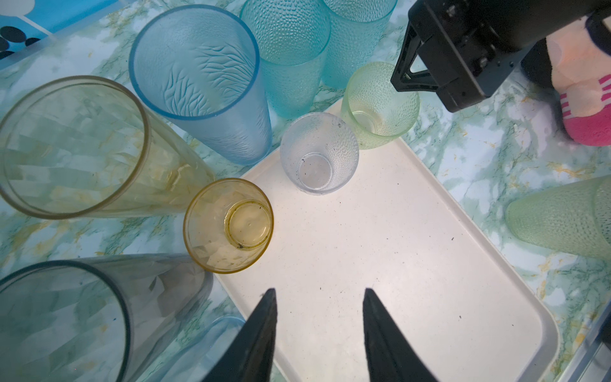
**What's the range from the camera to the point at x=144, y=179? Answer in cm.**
Around 13.3 centimeters.

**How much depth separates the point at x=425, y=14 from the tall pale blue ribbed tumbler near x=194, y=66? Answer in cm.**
Around 7.0 centimeters.

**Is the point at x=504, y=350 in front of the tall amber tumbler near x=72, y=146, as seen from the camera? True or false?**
False.

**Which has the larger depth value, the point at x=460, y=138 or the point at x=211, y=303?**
The point at x=460, y=138.

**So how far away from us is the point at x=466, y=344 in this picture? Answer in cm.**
Around 24.9 centimeters.

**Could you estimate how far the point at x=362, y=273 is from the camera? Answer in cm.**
Around 25.5 centimeters.

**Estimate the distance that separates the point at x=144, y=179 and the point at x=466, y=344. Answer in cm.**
Around 35.3 centimeters.

